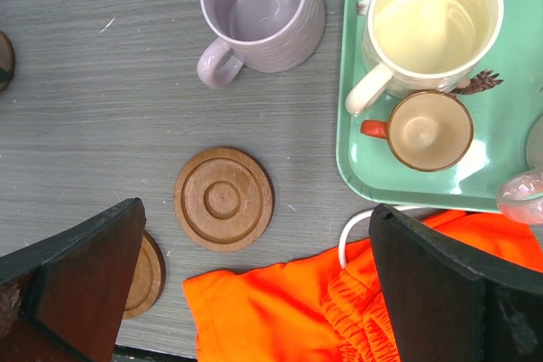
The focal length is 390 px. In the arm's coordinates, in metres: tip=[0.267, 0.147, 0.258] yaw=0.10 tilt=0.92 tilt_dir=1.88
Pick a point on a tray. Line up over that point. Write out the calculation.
Tray: at (504, 133)
Where the gripper would land: (324, 186)
Error right in the picture ≈ 0.161 m
Error up in the picture ≈ 0.047 m
Picture right, in the arm's axes = (cos(yaw), sin(yaw)) = (cos(0.10), sin(0.10)) = (0.995, 0.100)
Picture up, in the arm's axes = (-sin(yaw), cos(yaw)) = (-0.100, 0.995)
Move = error right × picture right + error up × picture up = 0.161 × (0.995, 0.100) + 0.047 × (-0.100, 0.995) = (0.155, 0.063) m
Target = tip + move = (0.267, 0.147) + (0.155, 0.063) = (0.422, 0.210) m
Length of the move = √(0.155² + 0.063²) = 0.167 m
Lined up already (within 0.02 m)? 0.167 ≥ 0.02, so no
